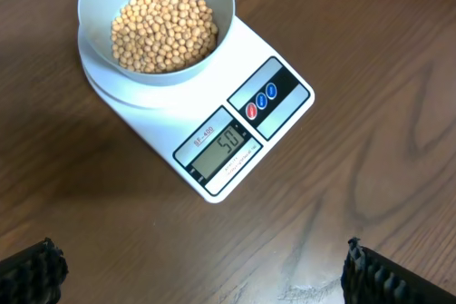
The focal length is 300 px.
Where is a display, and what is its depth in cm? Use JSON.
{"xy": [220, 149], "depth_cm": 27.0}
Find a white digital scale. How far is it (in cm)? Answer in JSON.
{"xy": [213, 121], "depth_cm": 27.2}
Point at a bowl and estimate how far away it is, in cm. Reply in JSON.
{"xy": [96, 21], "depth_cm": 23.4}
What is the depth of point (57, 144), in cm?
28.1
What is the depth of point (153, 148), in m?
0.265
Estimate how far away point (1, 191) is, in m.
0.270
